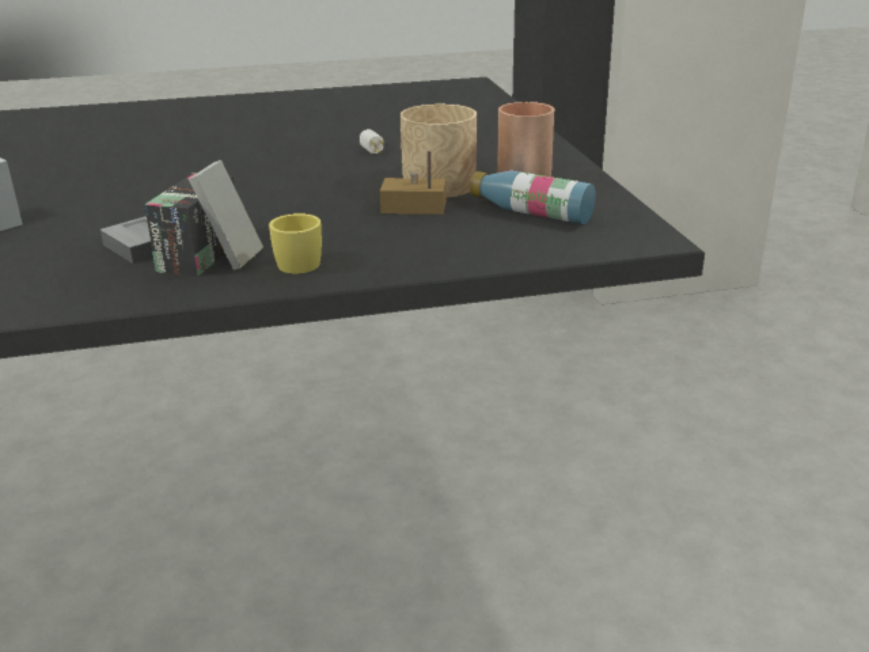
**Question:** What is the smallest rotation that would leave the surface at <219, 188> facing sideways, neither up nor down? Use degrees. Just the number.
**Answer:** 21

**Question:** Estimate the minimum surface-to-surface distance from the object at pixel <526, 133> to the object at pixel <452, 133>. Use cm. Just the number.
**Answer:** 2.8

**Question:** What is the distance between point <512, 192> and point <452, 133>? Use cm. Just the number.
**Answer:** 10.8

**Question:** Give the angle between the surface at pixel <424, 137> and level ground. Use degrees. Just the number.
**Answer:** 90

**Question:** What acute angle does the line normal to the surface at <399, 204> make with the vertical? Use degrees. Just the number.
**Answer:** 90

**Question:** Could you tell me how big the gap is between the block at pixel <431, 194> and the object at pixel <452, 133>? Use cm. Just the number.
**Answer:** 1.0

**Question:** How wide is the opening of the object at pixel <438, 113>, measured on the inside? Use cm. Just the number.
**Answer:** 8.8

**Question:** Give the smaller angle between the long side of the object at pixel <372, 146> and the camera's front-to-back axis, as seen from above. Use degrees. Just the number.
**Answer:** 23

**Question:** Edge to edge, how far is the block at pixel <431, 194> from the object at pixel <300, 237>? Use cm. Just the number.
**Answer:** 13.9

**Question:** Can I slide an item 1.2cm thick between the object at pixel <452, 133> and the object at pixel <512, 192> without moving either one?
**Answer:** yep

